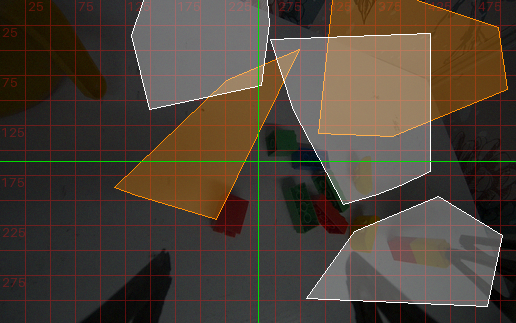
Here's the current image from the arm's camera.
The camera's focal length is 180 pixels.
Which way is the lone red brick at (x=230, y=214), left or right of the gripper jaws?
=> From what I can see, left.
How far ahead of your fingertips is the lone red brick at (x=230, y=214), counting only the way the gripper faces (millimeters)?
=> Close to 102 millimeters.
